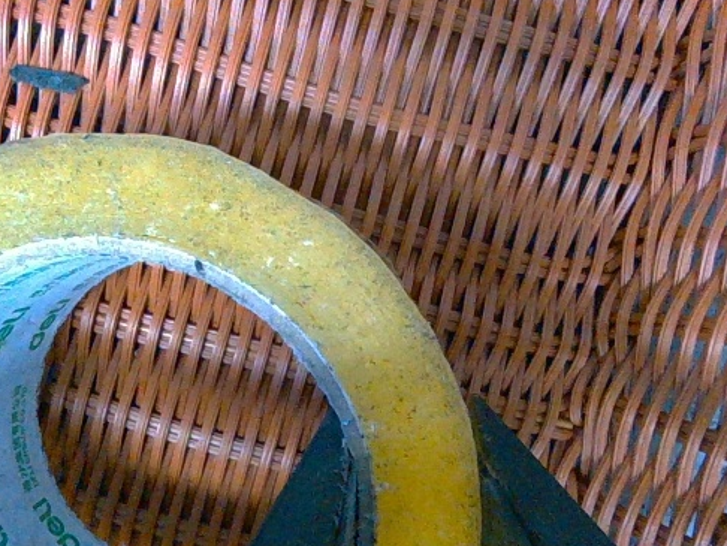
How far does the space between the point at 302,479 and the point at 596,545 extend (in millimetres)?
35

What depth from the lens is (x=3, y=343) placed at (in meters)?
0.113

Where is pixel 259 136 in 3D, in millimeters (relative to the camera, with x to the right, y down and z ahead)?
(-24, -31, 137)

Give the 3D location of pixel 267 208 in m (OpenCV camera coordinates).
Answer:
(-0.014, -0.009, 0.084)

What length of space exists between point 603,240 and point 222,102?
9.5 cm

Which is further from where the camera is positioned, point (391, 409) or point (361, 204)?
point (361, 204)

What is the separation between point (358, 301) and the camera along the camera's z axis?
0.085 m

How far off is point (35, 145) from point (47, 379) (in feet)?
0.249

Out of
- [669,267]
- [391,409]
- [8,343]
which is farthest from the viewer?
[669,267]

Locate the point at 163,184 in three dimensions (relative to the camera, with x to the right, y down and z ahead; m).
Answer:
(-0.028, -0.012, 0.083)

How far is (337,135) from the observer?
0.138 meters

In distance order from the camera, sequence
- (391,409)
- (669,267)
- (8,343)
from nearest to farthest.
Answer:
(391,409), (8,343), (669,267)

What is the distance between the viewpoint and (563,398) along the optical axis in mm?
148

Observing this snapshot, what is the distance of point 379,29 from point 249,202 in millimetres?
72

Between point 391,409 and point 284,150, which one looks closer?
point 391,409

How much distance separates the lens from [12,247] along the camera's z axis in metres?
0.082

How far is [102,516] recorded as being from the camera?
0.142 meters

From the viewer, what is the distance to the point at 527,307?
0.477ft

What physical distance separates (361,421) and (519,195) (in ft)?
0.262

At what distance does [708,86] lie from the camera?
135mm

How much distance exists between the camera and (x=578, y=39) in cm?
14.1

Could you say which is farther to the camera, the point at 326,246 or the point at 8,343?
the point at 8,343

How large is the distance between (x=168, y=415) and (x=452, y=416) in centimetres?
8.3
